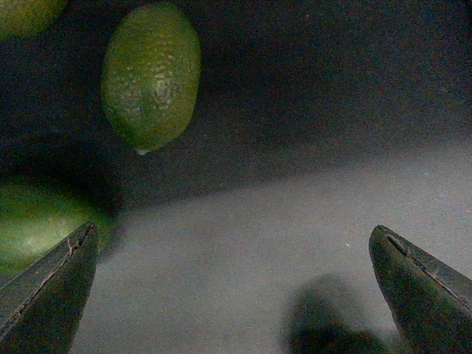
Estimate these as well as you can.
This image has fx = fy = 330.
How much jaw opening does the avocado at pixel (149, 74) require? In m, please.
Best guess: 0.049 m.
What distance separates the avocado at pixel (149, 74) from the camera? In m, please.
Estimated at 0.158 m.
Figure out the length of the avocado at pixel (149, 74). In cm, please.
Looks like 8.2 cm.
